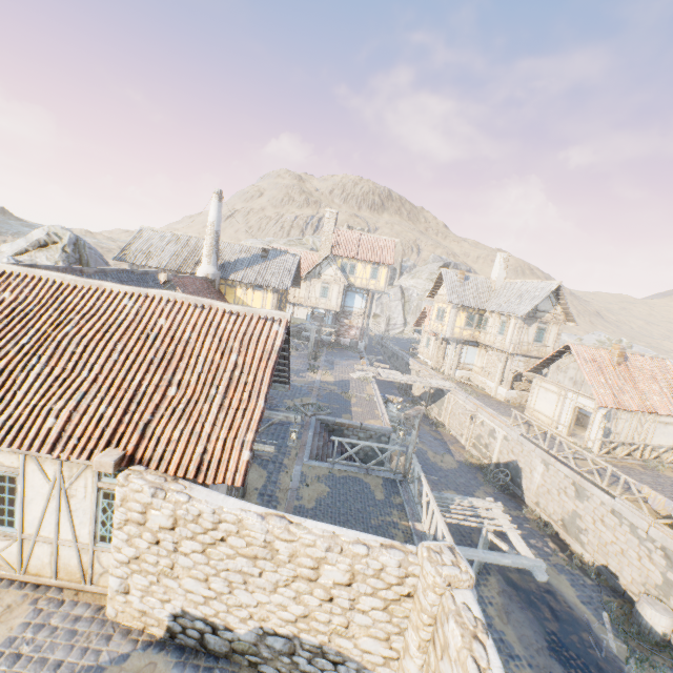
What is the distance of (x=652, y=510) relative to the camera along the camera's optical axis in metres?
14.2

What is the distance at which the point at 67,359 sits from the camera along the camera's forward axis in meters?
7.55

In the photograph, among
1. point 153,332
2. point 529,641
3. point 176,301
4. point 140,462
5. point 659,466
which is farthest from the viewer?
point 659,466

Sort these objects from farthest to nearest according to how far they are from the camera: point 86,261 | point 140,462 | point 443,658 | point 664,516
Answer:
point 86,261 → point 664,516 → point 140,462 → point 443,658

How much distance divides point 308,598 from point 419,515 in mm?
6399

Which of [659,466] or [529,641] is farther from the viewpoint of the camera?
[659,466]

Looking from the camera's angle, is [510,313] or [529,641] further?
[510,313]

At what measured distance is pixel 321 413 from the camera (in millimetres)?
17891

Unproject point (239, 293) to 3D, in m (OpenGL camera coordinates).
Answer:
(-7.64, 3.35, -26.44)

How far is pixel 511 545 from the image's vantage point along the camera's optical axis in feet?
50.8

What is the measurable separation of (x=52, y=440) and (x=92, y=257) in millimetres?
20630

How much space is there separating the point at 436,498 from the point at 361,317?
26.6 meters

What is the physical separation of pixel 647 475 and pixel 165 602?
22760mm

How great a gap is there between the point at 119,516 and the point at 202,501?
1.69 meters

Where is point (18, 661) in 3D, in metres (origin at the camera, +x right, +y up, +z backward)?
(-5.33, -5.46, -5.64)

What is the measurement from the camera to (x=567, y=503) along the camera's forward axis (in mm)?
16719

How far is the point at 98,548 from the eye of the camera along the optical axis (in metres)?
6.80

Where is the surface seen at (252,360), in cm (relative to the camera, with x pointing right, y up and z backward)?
(-202, -57, -812)

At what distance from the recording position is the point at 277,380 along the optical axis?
472 inches

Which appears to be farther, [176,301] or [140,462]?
[176,301]

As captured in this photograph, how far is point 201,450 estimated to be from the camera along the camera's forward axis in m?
6.74

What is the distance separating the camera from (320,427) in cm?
1738

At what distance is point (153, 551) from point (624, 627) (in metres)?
16.5
